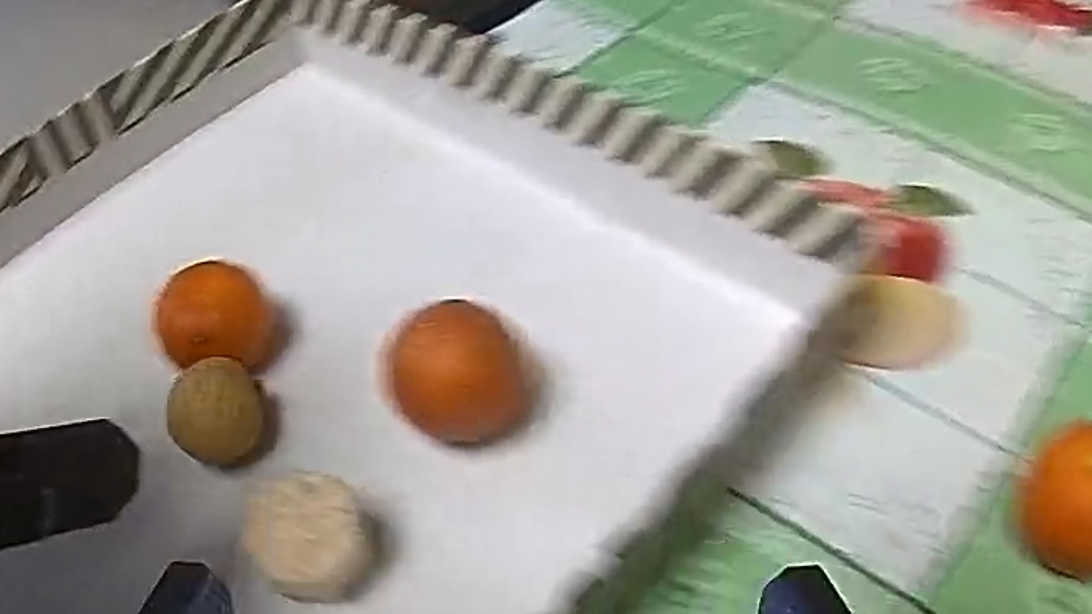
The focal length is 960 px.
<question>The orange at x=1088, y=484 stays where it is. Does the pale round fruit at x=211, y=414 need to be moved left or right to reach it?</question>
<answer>right</answer>
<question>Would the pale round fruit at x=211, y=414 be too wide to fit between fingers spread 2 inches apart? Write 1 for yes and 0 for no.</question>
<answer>0</answer>
